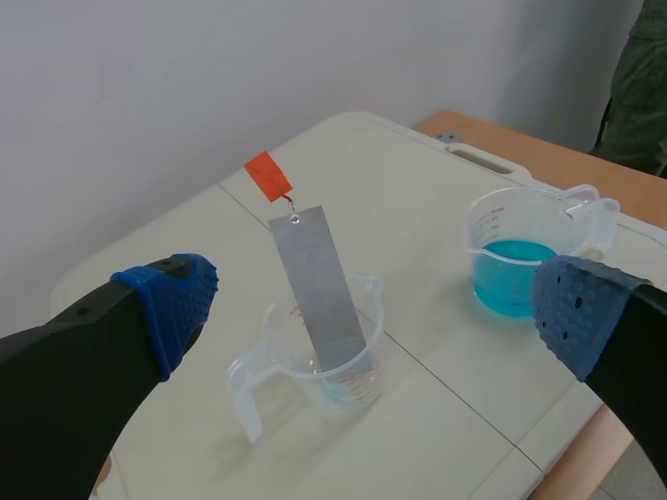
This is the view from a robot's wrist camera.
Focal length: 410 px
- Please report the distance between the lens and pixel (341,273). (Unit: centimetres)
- 32.3 centimetres, roughly.
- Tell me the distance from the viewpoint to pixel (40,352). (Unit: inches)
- About 2.5 inches from the camera.
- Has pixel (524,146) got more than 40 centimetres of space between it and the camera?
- Yes
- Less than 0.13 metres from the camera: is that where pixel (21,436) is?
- Yes
